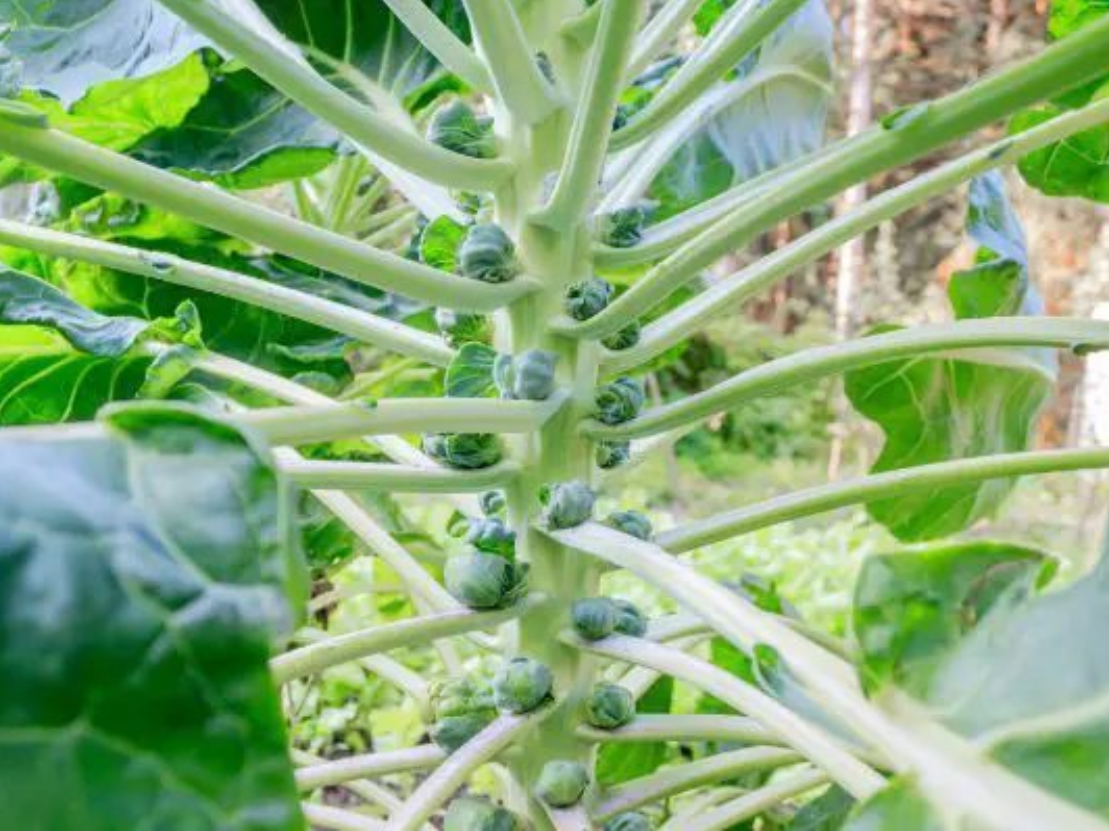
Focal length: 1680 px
Measured in 3D, the distance from the pale green stem seen at 886,350 to the brussels sprout seen at 486,580 is 5.3 in.
Relative to the camera, the large green leaf seen at 962,386 sits at a depth of 28.2 in.
Measured point to point, the large green leaf seen at 962,386 and the spot at 5,677 are 18.8 in apart.
In terms of distance to the camera, between the spot at 247,644 and the pale green stem seen at 886,350 the larger belongs to the pale green stem seen at 886,350.
Comparing the spot at 1034,692 and the spot at 144,340, the smaller distance from the camera belongs to the spot at 1034,692.
The camera sees the brussels sprout seen at 486,580 at a depth of 19.6 in.
A string stretched from the spot at 144,340 to the spot at 247,644 would measure 9.1 in.
